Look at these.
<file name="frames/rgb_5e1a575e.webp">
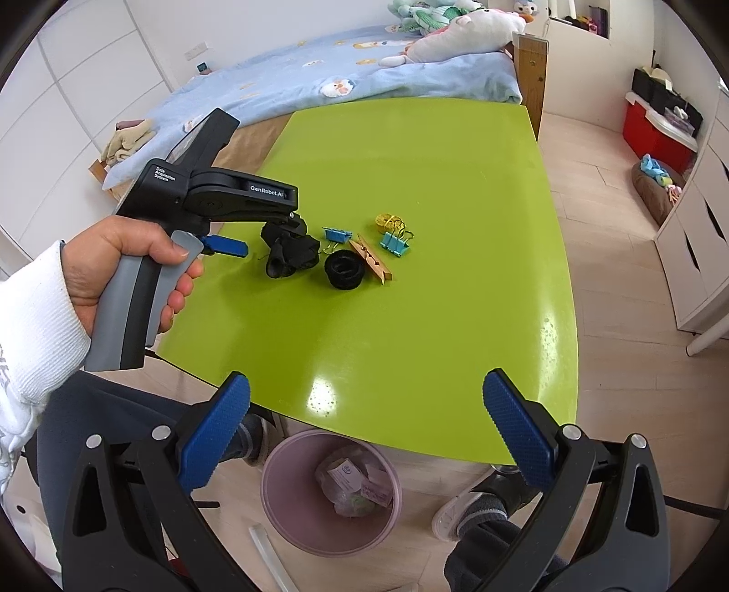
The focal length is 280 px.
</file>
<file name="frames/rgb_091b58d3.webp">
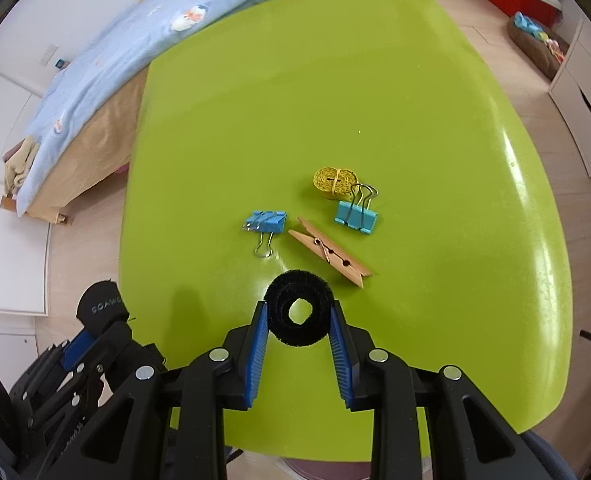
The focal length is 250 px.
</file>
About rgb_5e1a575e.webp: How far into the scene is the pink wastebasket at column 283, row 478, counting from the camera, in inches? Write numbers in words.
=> fifteen inches
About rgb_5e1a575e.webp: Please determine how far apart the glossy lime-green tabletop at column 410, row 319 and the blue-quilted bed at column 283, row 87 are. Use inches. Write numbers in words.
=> twenty-nine inches
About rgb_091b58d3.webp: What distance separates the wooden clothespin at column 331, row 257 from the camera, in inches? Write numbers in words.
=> six inches
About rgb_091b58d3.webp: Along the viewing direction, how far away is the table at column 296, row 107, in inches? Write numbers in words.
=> eight inches
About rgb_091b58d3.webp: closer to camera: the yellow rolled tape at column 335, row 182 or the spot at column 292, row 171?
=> the yellow rolled tape at column 335, row 182
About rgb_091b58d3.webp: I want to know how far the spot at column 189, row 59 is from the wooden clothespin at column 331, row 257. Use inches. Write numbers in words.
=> fourteen inches
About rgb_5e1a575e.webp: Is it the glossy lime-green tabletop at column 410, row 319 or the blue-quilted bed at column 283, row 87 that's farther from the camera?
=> the blue-quilted bed
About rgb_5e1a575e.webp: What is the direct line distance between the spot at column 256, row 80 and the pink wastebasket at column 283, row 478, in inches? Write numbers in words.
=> fifty-two inches
